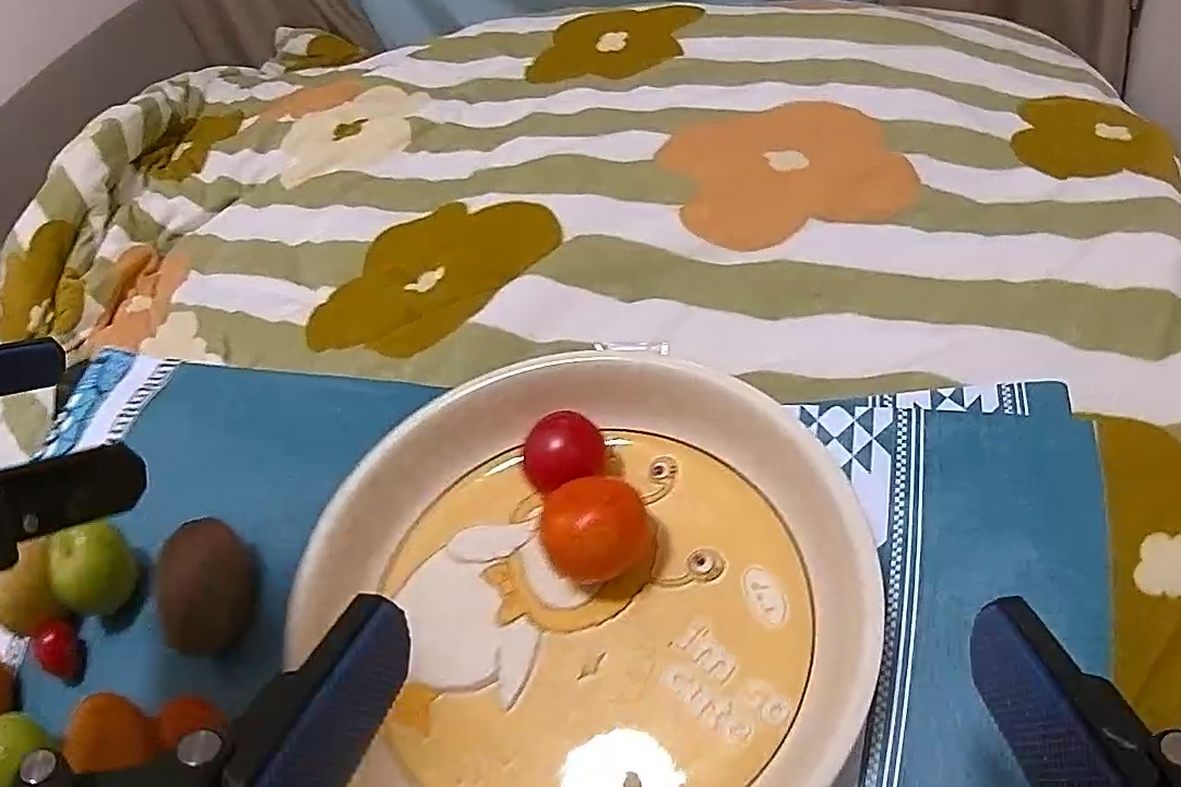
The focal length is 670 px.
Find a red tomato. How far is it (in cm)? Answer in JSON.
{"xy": [563, 448], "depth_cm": 23.9}
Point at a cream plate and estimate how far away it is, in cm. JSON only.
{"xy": [826, 533], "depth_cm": 21.3}
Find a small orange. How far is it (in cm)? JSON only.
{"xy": [597, 528], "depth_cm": 21.1}
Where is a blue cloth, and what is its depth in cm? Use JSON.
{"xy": [989, 498], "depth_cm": 22.9}
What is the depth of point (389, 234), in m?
0.739
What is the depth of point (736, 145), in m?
0.722
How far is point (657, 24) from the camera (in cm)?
94.2
